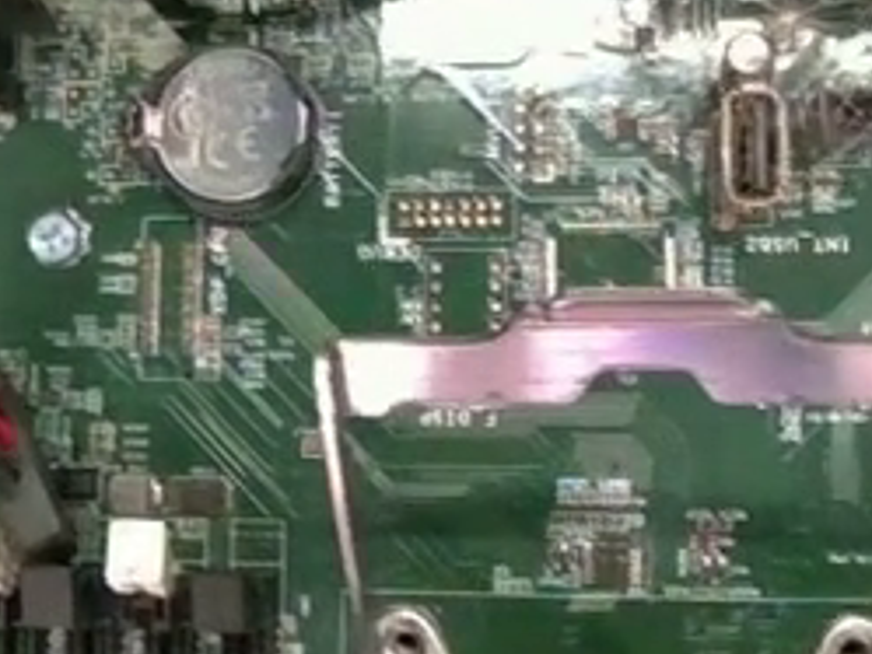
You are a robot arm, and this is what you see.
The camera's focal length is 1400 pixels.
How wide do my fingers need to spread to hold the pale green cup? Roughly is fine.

not found

